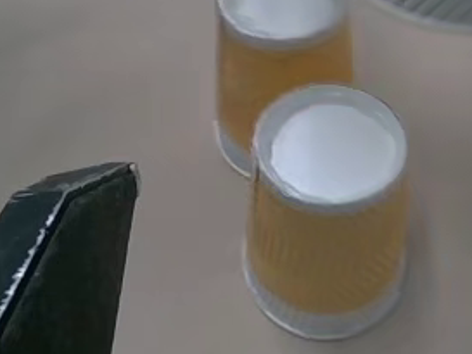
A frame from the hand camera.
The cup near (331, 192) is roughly 5.1 centimeters across.
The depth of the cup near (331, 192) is 20.1 centimeters.
